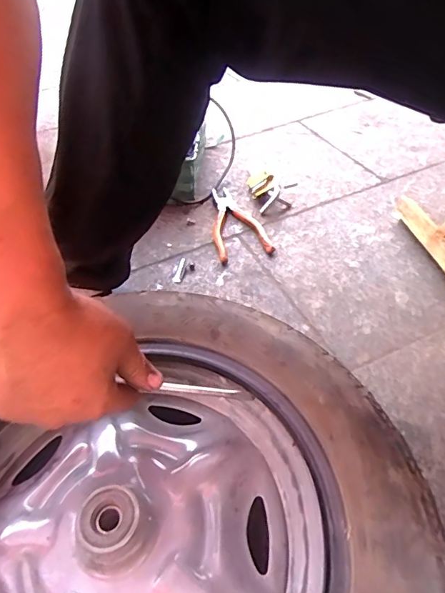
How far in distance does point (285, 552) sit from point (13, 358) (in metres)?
0.259

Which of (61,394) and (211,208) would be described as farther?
(211,208)

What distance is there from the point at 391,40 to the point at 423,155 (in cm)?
56.9

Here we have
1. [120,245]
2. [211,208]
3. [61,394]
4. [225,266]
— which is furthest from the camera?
[211,208]

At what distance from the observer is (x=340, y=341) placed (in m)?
0.566

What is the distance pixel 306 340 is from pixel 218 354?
8.6 cm

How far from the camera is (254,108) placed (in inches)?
38.15

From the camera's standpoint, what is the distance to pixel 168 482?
1.284 feet

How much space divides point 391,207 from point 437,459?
1.429 feet

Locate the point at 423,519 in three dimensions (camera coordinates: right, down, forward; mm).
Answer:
(144, 160, 330)

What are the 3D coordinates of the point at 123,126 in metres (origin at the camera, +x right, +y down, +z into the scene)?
(-0.099, -0.170, 0.434)

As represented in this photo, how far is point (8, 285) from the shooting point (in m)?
0.251

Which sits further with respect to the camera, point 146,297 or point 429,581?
point 146,297

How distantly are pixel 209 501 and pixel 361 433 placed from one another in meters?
0.138

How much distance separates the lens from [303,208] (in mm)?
767

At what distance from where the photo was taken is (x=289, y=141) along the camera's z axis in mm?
951

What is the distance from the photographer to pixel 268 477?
400mm

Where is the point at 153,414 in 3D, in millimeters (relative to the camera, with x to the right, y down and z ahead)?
(-71, 119, 457)

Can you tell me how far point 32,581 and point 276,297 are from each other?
0.415 m

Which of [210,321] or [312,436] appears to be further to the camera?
[210,321]

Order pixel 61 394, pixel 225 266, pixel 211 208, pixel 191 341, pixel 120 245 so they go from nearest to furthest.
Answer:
pixel 61 394, pixel 191 341, pixel 120 245, pixel 225 266, pixel 211 208

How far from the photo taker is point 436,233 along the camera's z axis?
2.090 feet

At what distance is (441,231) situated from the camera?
24.94 inches
